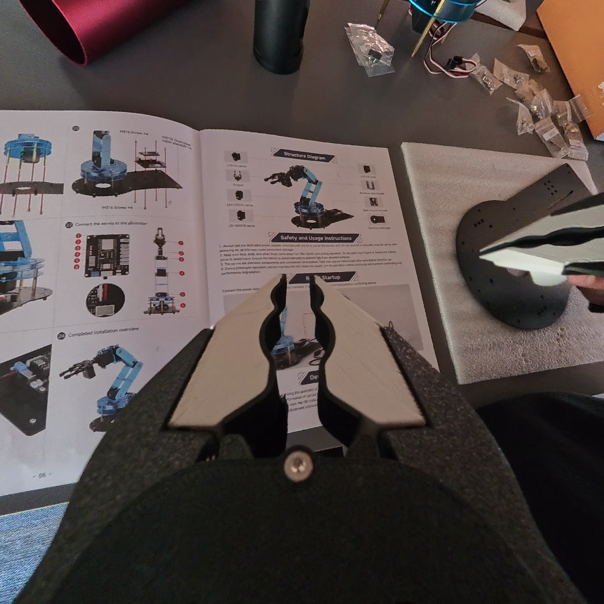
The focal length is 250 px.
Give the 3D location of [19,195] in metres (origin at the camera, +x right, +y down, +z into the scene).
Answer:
(-0.218, -0.083, 0.196)

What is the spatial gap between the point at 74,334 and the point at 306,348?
0.172 m

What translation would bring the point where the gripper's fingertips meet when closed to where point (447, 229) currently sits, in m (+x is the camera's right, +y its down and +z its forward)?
(0.166, -0.068, 0.137)

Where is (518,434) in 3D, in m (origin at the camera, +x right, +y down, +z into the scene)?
(0.191, 0.117, 0.224)

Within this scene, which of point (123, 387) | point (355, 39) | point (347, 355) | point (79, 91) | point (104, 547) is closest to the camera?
point (104, 547)

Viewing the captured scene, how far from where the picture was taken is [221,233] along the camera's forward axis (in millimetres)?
228

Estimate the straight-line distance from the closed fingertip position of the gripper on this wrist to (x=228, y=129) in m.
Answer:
0.203

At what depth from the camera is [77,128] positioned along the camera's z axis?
214 mm

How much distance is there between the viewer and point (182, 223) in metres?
0.220

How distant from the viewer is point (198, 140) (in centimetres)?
24.6

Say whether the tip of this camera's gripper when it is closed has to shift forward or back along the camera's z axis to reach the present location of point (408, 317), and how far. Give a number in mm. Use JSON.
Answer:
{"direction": "forward", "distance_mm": 102}

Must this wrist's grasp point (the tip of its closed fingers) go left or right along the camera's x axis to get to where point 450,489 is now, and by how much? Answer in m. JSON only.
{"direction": "right", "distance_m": 0.030}

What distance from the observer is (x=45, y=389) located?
16.9cm

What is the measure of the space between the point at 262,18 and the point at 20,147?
248mm

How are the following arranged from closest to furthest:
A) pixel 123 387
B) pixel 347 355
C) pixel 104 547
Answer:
pixel 104 547 < pixel 347 355 < pixel 123 387

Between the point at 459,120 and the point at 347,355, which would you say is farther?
the point at 459,120

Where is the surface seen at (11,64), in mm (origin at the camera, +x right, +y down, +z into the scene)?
(-255, -208, 222)

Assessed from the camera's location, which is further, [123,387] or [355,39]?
[355,39]

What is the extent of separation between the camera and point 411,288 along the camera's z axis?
26.3 cm

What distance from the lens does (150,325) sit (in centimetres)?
19.2

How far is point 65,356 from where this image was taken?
0.575ft

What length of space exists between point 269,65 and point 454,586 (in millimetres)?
397

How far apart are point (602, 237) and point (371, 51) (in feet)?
1.070

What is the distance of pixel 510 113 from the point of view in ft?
1.220

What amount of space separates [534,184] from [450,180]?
13.3cm

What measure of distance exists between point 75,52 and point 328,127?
24.8 cm
